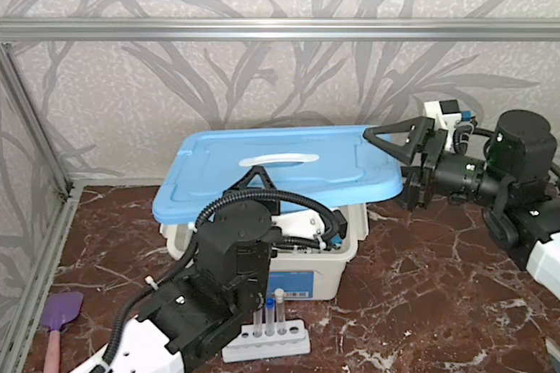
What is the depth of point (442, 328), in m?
1.005
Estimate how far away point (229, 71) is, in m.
1.067
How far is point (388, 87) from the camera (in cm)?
109.9
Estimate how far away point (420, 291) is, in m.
1.062
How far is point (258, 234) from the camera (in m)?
0.502
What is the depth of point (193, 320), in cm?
51.5
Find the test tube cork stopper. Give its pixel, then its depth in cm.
(279, 292), 86.2 cm
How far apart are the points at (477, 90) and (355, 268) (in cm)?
45.5
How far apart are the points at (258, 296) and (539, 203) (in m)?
0.346
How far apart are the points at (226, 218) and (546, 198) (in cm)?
39.6
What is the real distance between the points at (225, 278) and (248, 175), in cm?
20.4
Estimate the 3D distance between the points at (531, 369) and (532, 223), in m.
0.475
